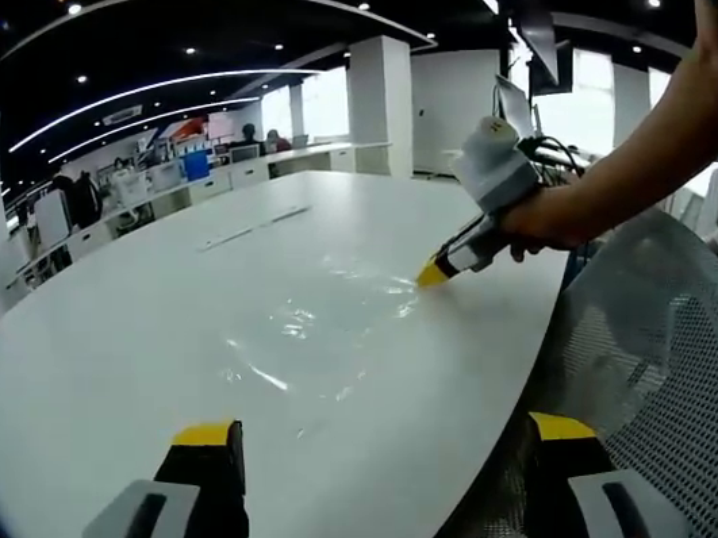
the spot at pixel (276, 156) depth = 3439 mm
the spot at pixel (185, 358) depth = 259 mm
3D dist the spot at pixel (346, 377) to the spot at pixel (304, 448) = 75 mm
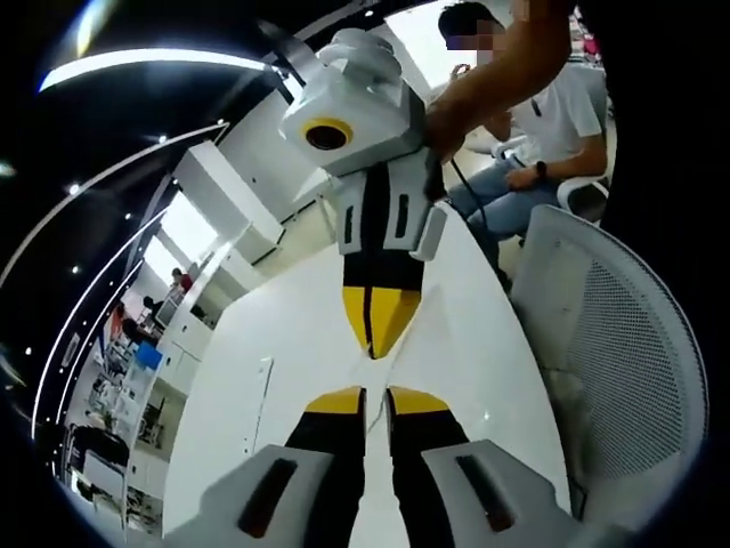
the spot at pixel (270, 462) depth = 48 mm
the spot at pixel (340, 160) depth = 146 mm
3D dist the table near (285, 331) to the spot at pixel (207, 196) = 4558 mm
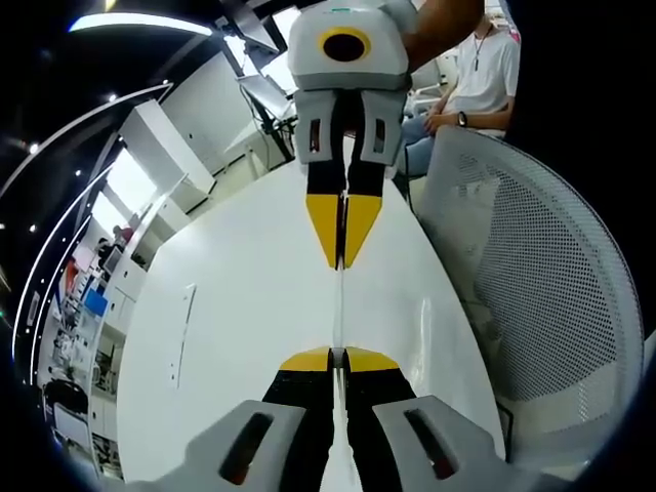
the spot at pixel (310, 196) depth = 149 mm
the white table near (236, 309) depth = 407 mm
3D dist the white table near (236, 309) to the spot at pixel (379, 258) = 305 mm
